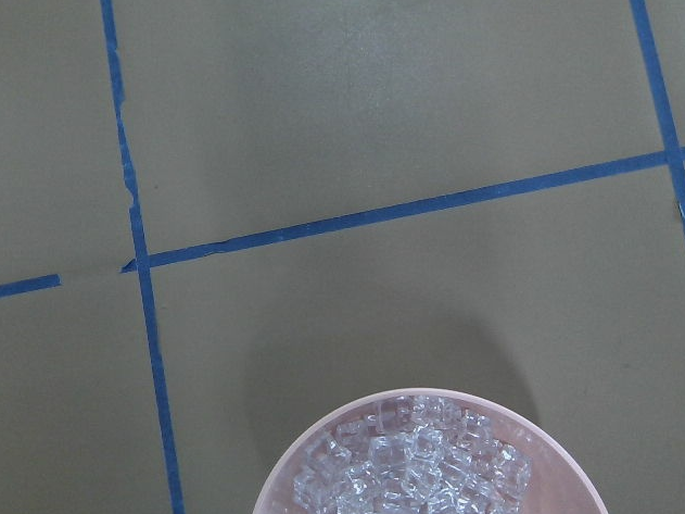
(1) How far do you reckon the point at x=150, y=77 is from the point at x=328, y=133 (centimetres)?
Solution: 15.5cm.
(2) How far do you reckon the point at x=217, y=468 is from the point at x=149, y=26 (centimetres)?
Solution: 35.7cm.
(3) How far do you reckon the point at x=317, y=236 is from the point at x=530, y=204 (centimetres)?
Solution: 15.9cm.
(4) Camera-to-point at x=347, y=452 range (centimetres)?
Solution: 31.9cm.
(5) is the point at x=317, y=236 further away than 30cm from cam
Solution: Yes.
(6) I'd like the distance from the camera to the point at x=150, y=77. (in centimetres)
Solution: 40.7cm.
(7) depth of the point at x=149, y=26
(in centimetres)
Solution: 41.0cm.
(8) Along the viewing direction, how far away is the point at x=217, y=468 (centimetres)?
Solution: 38.5cm.
